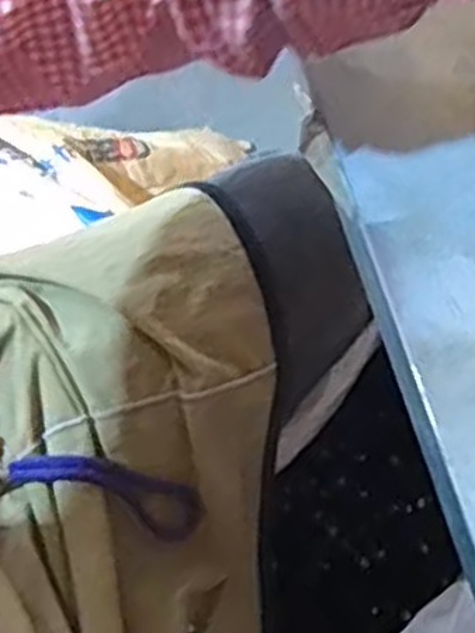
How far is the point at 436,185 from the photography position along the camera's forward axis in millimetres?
357

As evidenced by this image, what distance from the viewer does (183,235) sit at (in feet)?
1.752

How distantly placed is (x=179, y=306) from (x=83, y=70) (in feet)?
0.762

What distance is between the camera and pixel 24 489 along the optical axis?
0.498 metres

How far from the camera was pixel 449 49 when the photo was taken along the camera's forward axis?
0.373 metres

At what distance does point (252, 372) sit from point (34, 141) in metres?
0.586

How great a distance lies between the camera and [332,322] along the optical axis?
56.8cm

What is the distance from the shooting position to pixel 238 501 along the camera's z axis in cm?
54.9

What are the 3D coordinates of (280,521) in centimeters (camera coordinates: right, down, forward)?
(3.4, 15.1, 74.2)

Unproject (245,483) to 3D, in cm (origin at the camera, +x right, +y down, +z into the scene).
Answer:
(0.5, 9.2, 55.6)

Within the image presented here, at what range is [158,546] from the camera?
20.43 inches

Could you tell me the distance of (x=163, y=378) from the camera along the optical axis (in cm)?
52.4

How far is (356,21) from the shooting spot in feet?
0.954

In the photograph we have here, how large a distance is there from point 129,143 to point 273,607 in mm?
564

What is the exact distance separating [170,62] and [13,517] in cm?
25.9

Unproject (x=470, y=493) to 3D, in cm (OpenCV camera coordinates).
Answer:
(7.8, 5.8, 32.4)

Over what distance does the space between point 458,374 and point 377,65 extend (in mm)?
127
